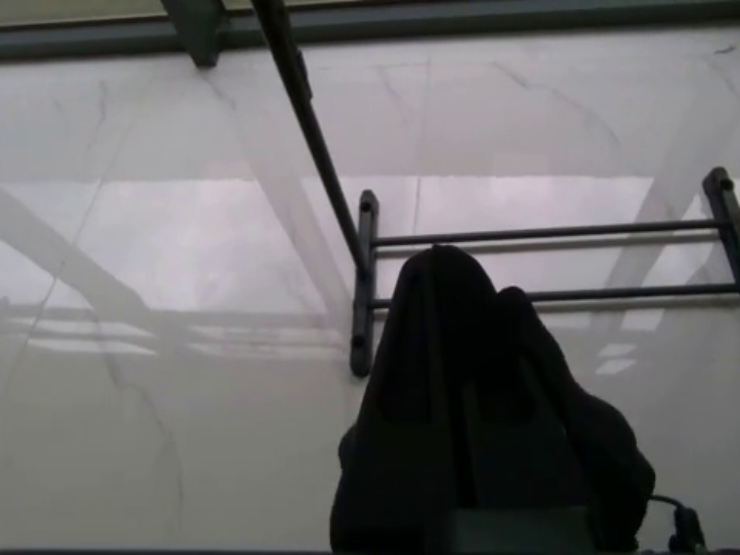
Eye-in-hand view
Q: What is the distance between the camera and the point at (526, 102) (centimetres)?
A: About 116.5 centimeters
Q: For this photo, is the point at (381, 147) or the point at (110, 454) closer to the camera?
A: The point at (110, 454)
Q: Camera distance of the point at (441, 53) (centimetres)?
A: About 128.3 centimeters
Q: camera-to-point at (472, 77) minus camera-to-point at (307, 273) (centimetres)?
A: About 20.7 centimeters
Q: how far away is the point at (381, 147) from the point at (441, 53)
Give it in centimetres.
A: About 34.0 centimeters
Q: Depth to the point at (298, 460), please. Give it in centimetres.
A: About 84.7 centimeters
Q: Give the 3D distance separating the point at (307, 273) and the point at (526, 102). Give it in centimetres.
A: About 65.0 centimeters
